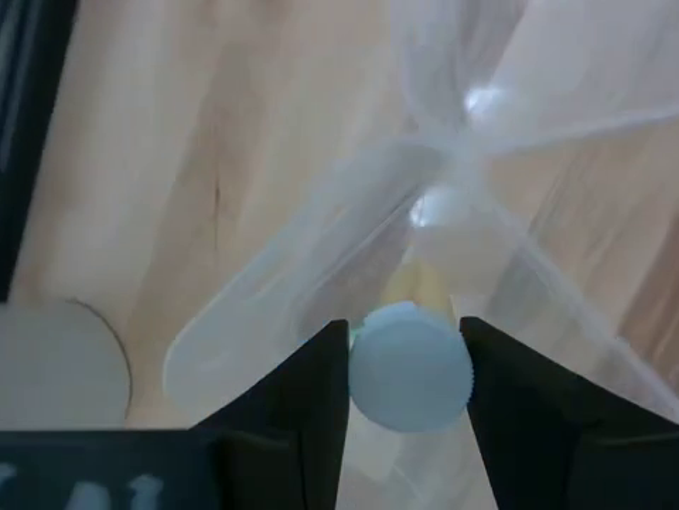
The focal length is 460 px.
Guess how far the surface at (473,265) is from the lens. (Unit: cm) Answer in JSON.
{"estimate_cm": 20.4}
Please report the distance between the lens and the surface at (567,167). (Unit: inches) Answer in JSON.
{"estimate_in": 7.3}
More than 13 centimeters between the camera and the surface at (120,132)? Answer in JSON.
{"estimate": true}
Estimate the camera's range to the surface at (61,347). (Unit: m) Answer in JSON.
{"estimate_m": 0.258}
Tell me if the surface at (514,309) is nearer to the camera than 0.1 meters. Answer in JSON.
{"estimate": false}
